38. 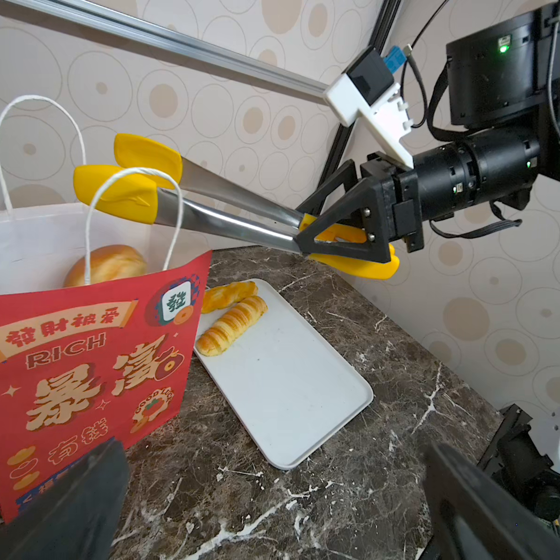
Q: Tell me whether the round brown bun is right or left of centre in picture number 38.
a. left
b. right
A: a
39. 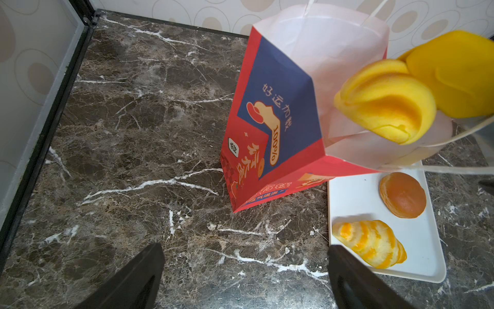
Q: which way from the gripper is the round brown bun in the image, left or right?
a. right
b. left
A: a
